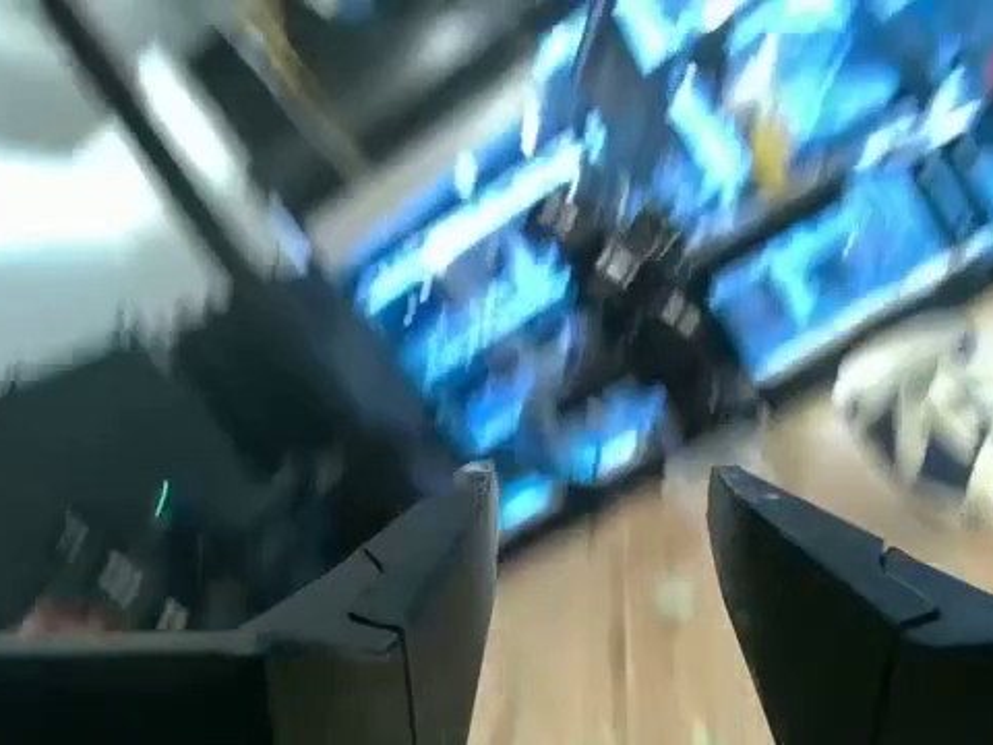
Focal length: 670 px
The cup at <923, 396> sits 38 cm from the camera.
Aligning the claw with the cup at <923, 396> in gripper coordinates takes 21 cm right and 9 cm down.
